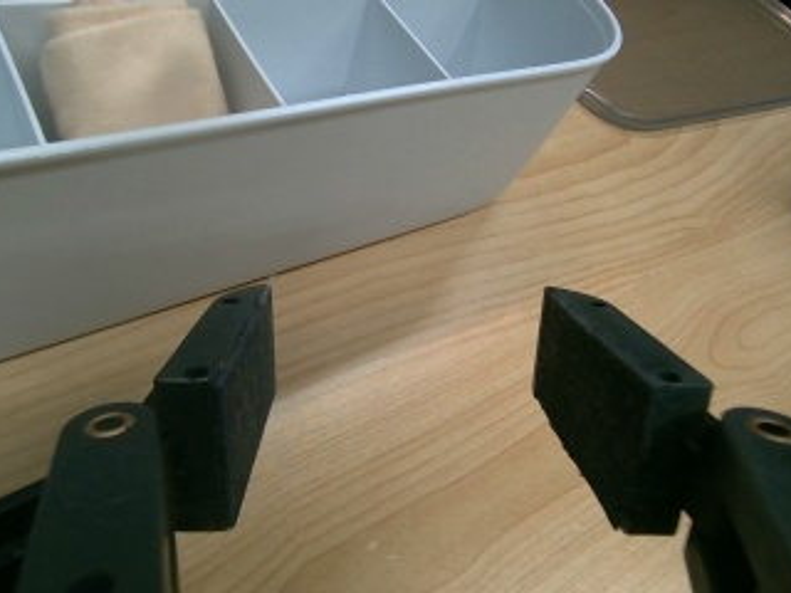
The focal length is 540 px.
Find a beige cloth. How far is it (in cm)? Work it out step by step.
Pixel: (127, 55)
Opposite edges: (43, 75), (209, 49)
Size in the image = √((209 − 43)² + (75 − 49)²) = 168 px
Real size ≈ 4.5 cm
Depth = focal length × real size / size in the image = 540 × 4.5 / 168 = 14.5 cm
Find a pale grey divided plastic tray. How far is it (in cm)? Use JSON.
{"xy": [18, 238], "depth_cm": 10.7}
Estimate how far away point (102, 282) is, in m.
0.136
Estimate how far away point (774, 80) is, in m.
0.386
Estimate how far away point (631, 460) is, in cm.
7.1
